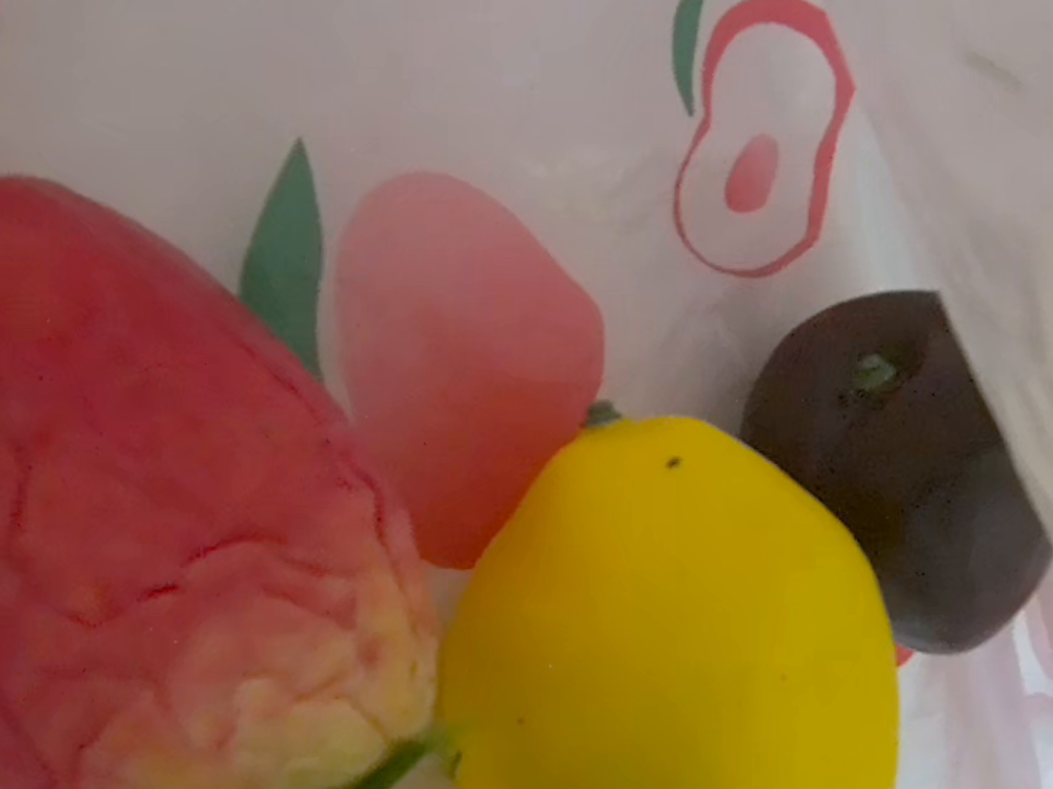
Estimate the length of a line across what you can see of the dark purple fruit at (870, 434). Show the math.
Real span: about 5.8 cm
Edges: (816, 313), (967, 647)
Span in pixels = sqrt((967 - 816)^2 + (647 - 313)^2) = 367 px
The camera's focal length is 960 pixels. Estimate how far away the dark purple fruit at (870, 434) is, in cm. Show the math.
Distance = focal length * real span / span in pixels = 960 * 5.8 / 367 = 15.2 cm
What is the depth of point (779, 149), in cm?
20.0
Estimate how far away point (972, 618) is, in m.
0.156
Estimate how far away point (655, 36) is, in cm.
17.8
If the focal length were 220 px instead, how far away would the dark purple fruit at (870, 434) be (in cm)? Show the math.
Distance = focal length * real span / span in pixels = 220 * 5.8 / 367 = 3.5 cm
